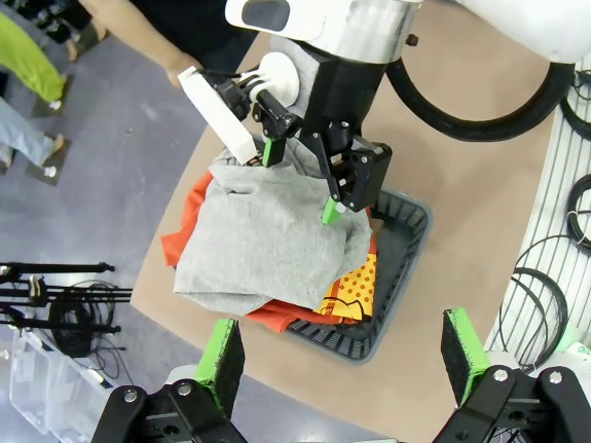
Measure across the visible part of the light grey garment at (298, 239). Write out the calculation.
Physical size ≈ 19.7 cm
Edges: (202, 207), (364, 261)
Size in pixels = √((364 - 202)² + (261 - 207)²) = 171 px
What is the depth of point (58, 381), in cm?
141.6
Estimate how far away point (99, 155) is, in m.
1.704
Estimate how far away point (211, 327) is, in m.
0.586
